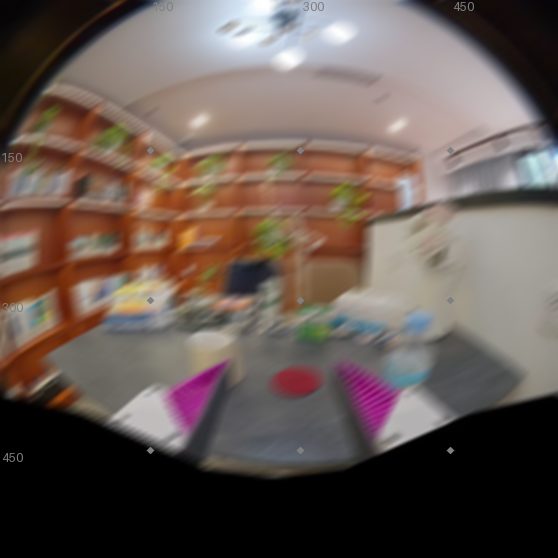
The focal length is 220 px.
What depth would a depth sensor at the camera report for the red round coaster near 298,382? 37cm
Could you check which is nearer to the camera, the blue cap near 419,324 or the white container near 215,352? the blue cap
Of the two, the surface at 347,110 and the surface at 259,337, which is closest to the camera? the surface at 259,337
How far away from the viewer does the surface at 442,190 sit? 206cm
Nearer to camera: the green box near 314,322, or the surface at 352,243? the green box near 314,322
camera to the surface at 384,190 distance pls 242cm
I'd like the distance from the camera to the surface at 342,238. 257cm
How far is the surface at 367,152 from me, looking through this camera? 221cm
